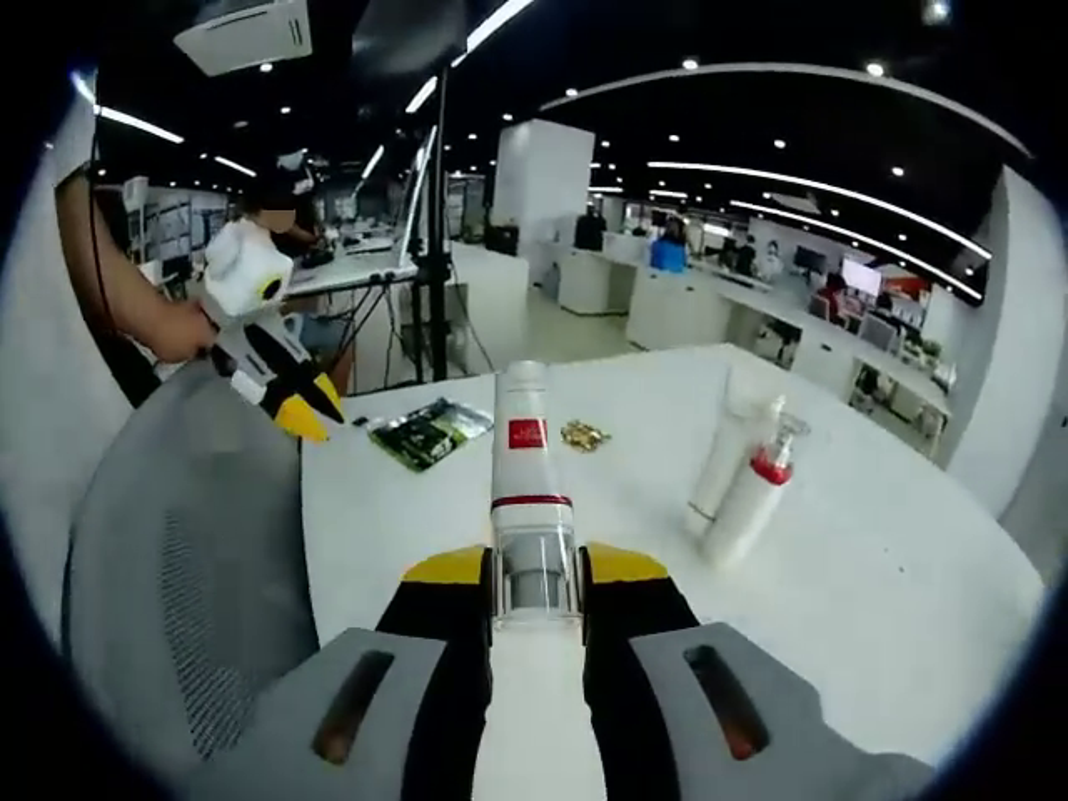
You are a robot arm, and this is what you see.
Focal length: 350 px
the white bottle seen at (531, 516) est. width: 2.4 centimetres
